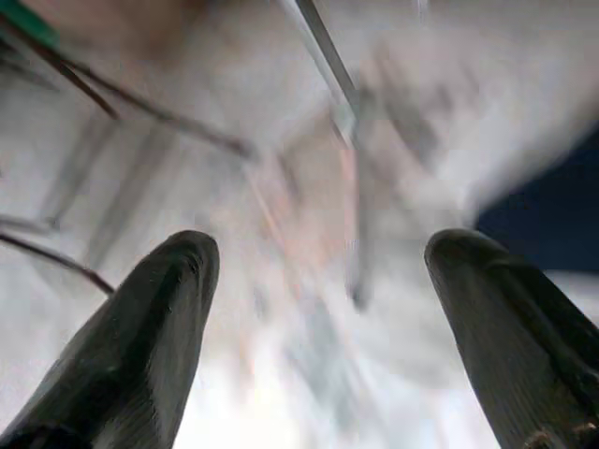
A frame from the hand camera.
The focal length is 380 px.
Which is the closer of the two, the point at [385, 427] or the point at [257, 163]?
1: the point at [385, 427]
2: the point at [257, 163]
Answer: 1
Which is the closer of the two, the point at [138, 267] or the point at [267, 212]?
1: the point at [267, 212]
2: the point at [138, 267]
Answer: 2
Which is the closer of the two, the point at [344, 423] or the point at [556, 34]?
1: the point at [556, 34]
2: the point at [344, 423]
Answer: 2
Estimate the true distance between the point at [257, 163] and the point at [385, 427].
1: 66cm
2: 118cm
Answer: 1
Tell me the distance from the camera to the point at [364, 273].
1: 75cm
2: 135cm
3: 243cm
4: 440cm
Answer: 1
